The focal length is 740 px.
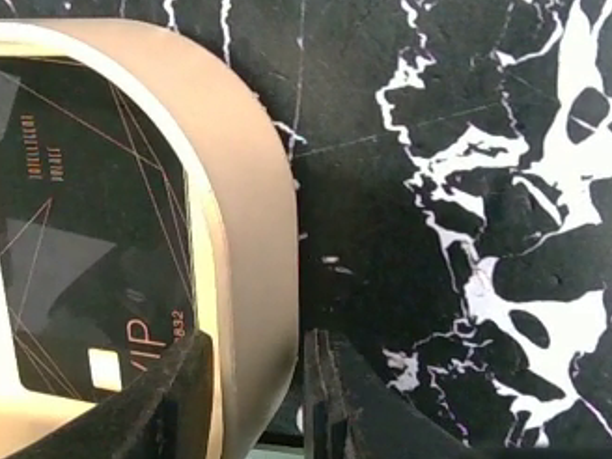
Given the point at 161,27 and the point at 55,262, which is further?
the point at 55,262

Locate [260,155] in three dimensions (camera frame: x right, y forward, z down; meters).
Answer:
(-0.008, 0.136, -0.013)

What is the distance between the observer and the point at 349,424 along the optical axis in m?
0.092

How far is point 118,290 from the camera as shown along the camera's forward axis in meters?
0.173

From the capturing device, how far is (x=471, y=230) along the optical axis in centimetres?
14.4

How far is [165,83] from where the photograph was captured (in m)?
0.123

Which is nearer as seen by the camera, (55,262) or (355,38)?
(355,38)

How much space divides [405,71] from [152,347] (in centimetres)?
8.7

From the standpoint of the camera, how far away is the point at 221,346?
0.124 m

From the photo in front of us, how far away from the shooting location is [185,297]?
0.545ft

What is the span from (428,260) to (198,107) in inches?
2.19

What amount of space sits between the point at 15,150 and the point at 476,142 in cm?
10.5

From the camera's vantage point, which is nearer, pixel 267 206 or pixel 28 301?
pixel 267 206

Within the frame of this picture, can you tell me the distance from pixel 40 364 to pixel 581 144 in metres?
0.139

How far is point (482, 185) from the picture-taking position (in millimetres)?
141

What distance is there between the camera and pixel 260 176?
13.4cm

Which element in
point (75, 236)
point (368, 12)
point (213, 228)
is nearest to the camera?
point (213, 228)

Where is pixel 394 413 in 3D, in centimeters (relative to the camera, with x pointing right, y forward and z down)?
(1.2, 9.7, 2.4)

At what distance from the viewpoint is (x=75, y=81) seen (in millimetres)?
161

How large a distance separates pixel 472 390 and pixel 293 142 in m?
0.064

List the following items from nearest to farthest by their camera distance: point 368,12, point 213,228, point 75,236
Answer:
point 213,228 < point 368,12 < point 75,236

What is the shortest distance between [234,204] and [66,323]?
80 mm

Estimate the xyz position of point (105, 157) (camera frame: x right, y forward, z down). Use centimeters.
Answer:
(-4.5, 16.4, -1.6)
